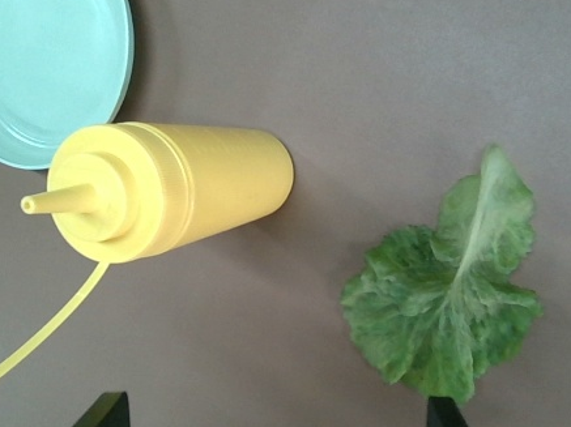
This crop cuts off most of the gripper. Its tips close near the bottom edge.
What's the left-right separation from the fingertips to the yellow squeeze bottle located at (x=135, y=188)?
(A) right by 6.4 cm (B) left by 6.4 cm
(B) left by 6.4 cm
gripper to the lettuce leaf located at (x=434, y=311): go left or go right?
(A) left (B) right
(B) right
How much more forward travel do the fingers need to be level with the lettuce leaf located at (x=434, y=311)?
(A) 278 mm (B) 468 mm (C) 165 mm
(C) 165 mm
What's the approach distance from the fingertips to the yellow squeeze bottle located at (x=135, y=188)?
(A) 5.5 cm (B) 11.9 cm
(A) 5.5 cm
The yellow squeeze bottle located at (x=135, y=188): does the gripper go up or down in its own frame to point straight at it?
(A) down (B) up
(B) up
